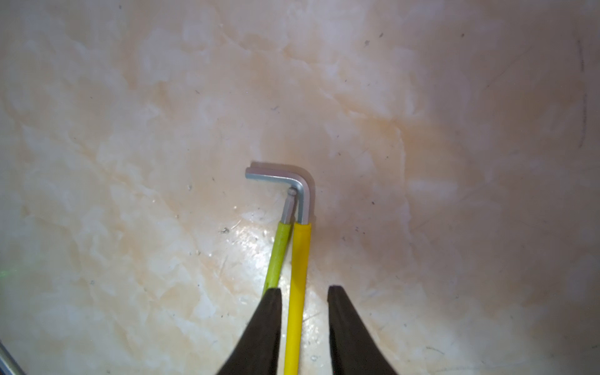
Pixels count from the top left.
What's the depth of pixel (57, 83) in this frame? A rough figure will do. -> 13 cm
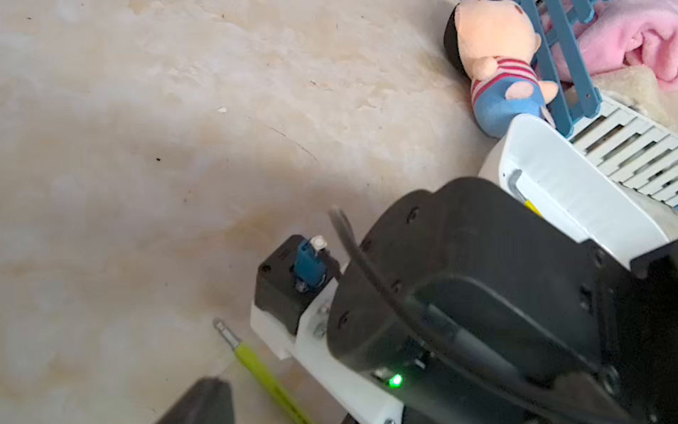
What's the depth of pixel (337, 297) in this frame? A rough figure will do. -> 18 cm
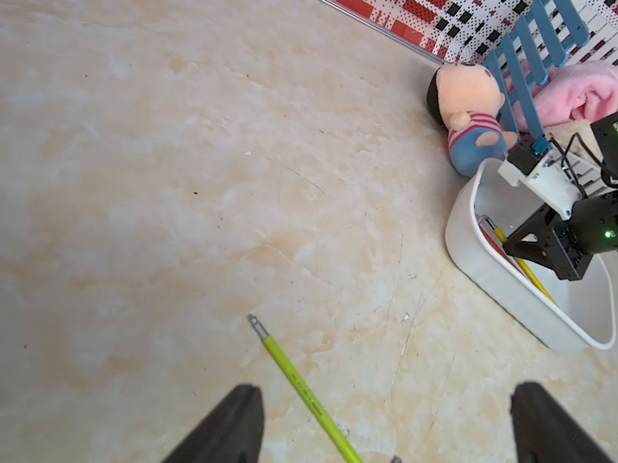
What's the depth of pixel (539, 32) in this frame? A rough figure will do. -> 56 cm
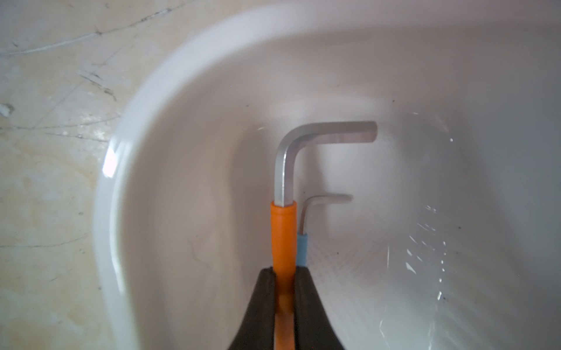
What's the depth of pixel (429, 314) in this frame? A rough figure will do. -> 13 cm
